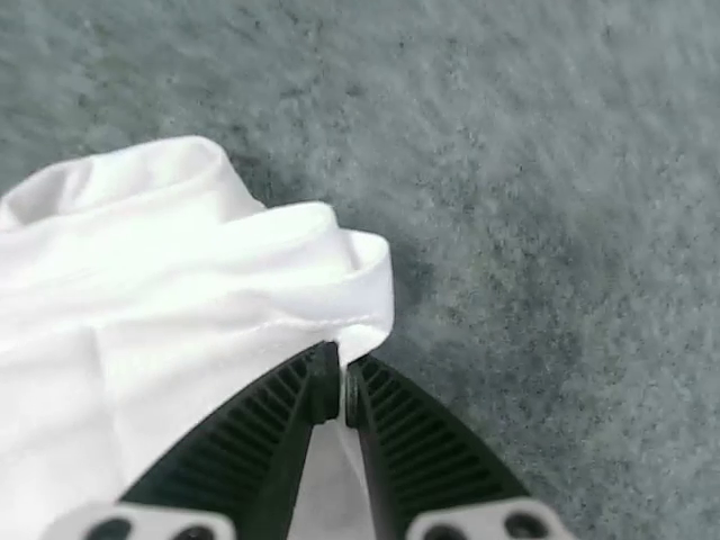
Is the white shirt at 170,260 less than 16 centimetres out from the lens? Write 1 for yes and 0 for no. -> 1
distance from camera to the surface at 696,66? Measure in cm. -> ~17 centimetres
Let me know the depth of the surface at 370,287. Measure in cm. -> ~13 centimetres
